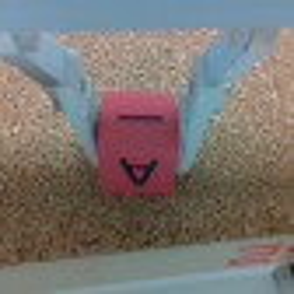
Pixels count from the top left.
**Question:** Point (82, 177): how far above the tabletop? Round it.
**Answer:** 0 centimetres.

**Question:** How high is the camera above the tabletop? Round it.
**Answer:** 16 centimetres.

